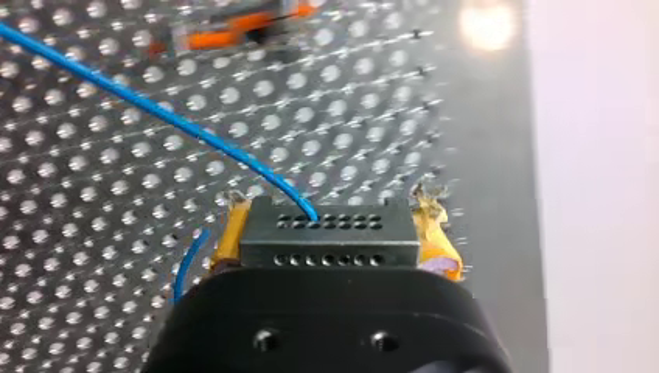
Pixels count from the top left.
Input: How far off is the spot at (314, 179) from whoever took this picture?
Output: Roughly 0.316 m from the viewpoint.
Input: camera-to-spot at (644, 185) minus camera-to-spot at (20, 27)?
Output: About 0.067 m further away.
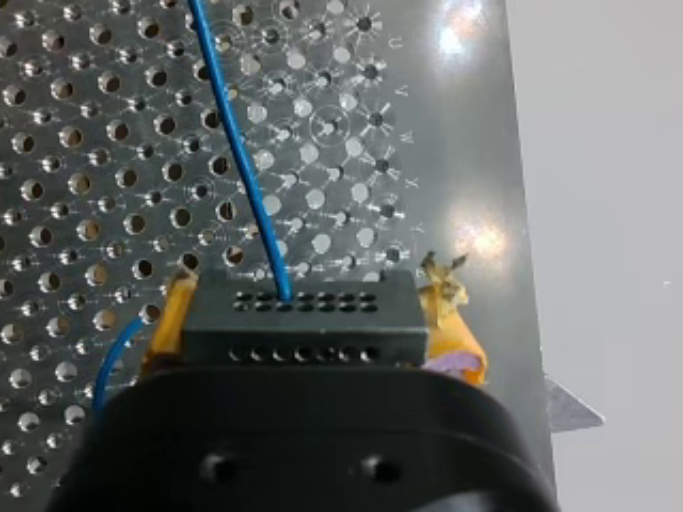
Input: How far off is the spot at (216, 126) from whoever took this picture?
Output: Roughly 0.288 m from the viewpoint.
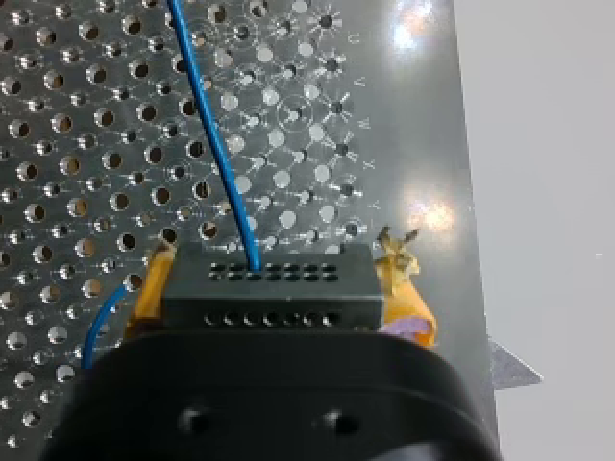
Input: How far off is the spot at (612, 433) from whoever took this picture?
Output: Roughly 0.341 m from the viewpoint.
